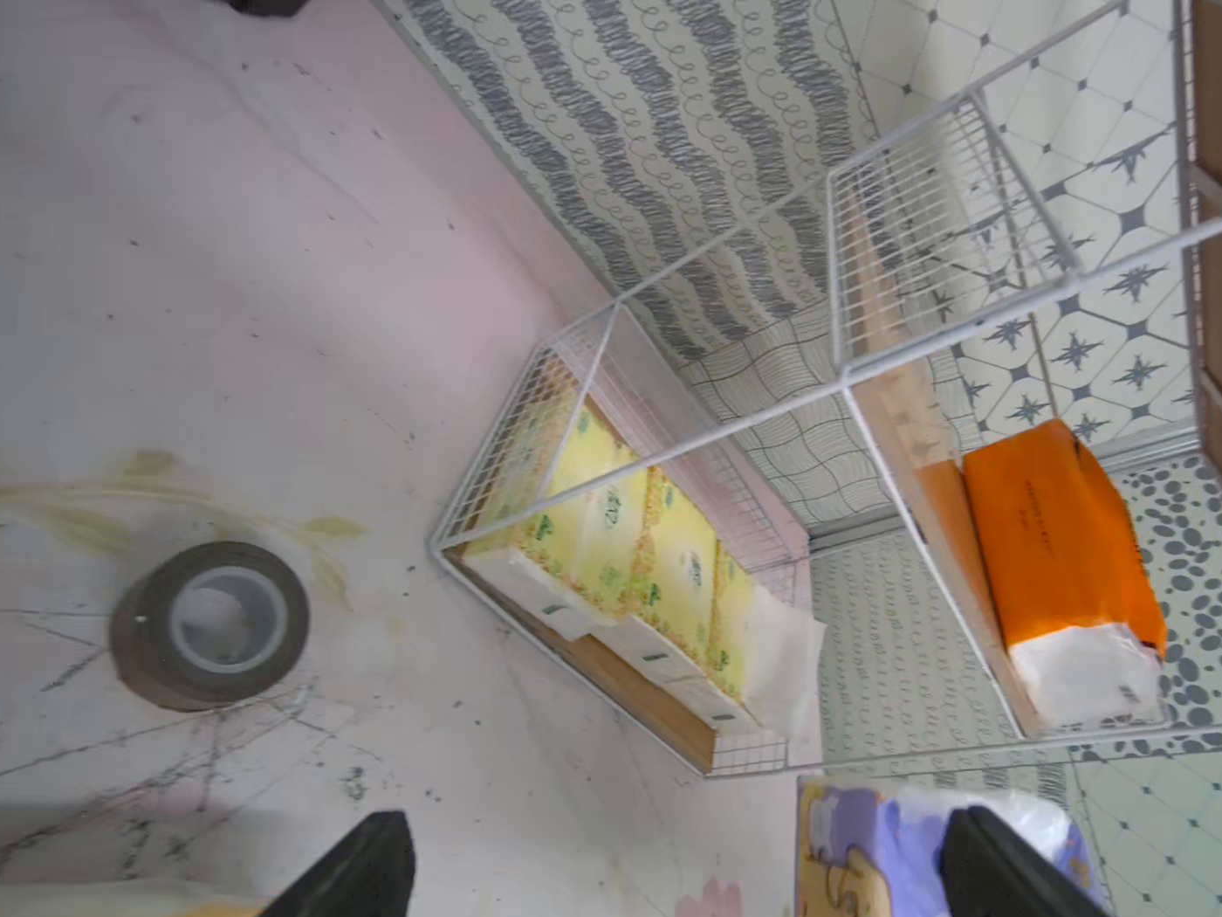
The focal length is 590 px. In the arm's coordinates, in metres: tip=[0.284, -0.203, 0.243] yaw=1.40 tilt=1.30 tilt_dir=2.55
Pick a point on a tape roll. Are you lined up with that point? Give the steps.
Tape roll: pixel (209, 630)
Where the gripper would land if lowered vertically: (184, 889)
Gap right in the picture ≈ -0.018 m (measured in the arm's xy plane; from this camera angle, the point appears right of the landing spot)
Gap up in the picture ≈ 0.076 m
Picture right, in the arm's axes = (cos(yaw), sin(yaw)) = (cos(1.40), sin(1.40)) = (0.170, 0.985)
Picture up, in the arm's axes = (-sin(yaw), cos(yaw)) = (-0.985, 0.170)
Move = gap right × picture right + gap up × picture up = -0.018 × (0.170, 0.985) + 0.076 × (-0.985, 0.170) = (-0.078, -0.005) m
New position = tip + move = (0.284, -0.203) + (-0.078, -0.005) = (0.206, -0.208) m
Length of the move = √((-0.078)² + (-0.005)²) = 0.078 m
Lined up (within 0.02 m)? 0.078 ≥ 0.02, so no
